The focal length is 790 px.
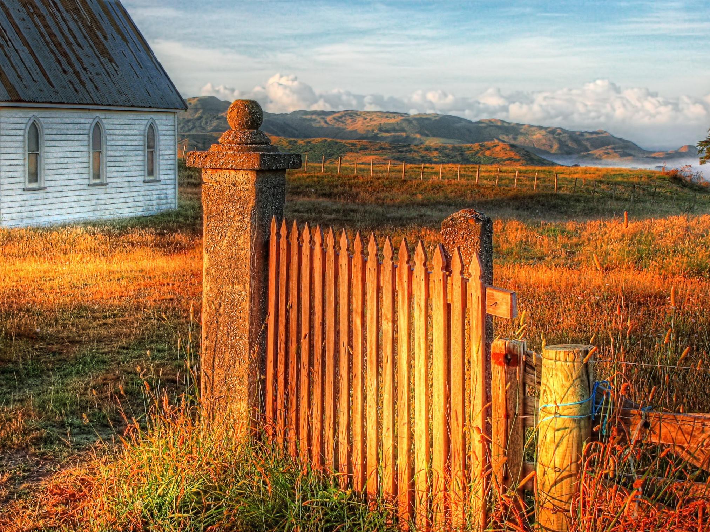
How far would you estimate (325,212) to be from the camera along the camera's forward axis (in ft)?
90.0

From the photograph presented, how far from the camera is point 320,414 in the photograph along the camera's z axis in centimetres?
471

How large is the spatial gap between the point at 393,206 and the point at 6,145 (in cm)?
1523

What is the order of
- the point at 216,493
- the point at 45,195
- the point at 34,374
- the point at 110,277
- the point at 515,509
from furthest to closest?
1. the point at 45,195
2. the point at 110,277
3. the point at 34,374
4. the point at 216,493
5. the point at 515,509

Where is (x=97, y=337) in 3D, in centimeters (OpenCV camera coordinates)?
(-328, 91, 996)

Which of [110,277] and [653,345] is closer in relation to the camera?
[653,345]

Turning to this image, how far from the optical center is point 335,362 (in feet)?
15.1

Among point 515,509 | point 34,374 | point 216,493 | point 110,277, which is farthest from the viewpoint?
point 110,277

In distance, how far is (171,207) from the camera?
26851 millimetres

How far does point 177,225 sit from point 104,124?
396 cm

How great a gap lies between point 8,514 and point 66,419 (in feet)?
6.40

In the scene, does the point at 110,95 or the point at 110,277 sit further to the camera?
the point at 110,95

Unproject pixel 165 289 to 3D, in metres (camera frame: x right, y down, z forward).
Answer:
(-3.15, 0.40, 13.02)

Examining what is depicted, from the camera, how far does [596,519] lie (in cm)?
333

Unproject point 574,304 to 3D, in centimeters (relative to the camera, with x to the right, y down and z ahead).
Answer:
(282, 49, 1060)

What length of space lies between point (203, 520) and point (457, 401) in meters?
1.62

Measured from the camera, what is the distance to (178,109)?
2633cm

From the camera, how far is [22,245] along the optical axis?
1753 cm

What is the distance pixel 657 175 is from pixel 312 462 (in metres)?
63.7

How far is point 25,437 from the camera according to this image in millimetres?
6417

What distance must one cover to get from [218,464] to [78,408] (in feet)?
10.4

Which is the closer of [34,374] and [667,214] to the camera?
[34,374]

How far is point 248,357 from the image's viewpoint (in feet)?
16.7
